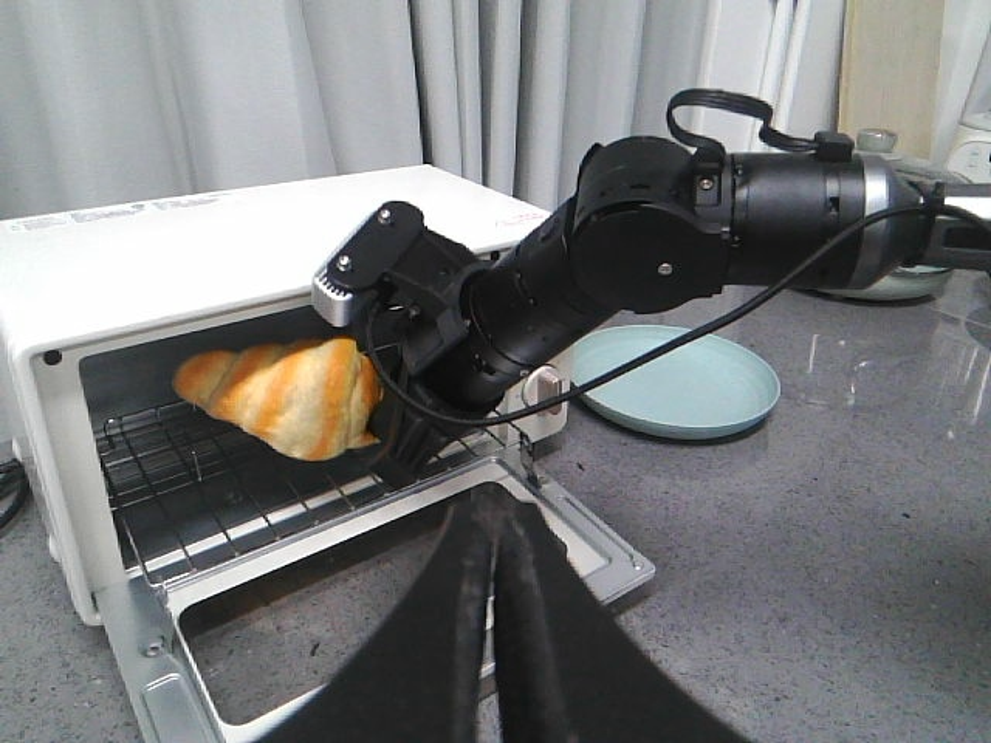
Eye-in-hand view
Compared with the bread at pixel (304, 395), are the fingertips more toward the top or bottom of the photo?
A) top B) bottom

B

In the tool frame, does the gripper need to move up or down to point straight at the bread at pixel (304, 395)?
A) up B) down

B

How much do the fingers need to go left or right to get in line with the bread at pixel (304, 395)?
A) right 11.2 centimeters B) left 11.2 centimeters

B

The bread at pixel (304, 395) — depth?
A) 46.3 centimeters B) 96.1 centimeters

A

